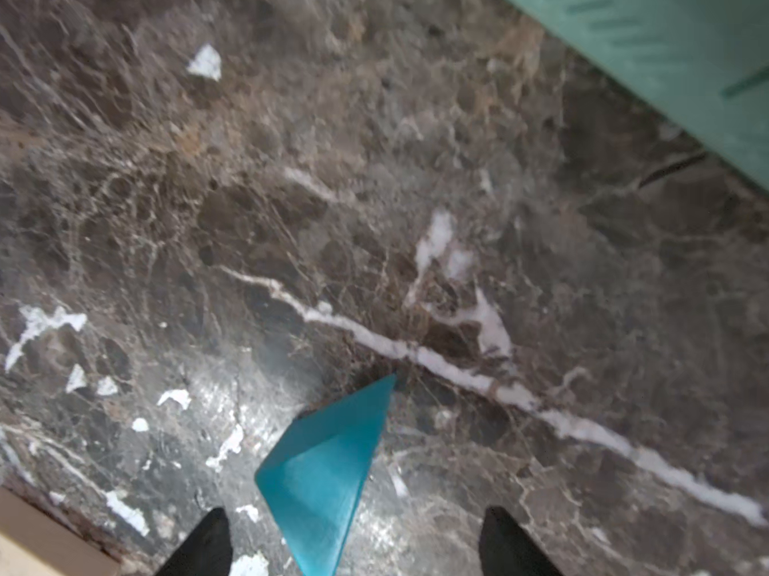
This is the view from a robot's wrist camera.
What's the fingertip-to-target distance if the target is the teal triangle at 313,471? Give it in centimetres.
approx. 1.7 centimeters
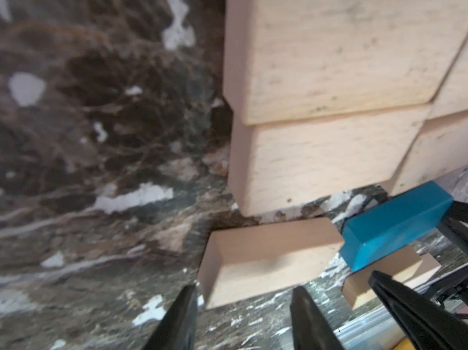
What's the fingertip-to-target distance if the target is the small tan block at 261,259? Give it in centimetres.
approx. 1.9 centimeters
